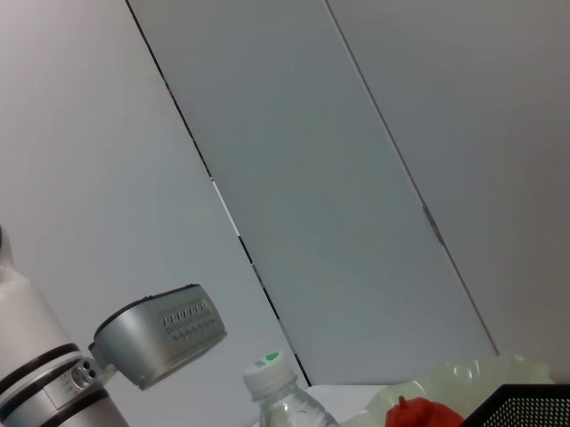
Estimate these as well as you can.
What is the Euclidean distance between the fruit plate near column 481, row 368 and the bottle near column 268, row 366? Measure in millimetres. 274
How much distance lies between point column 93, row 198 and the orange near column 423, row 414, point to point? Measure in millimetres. 584
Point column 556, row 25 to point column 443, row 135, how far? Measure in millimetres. 144
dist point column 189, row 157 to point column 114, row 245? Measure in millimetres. 196
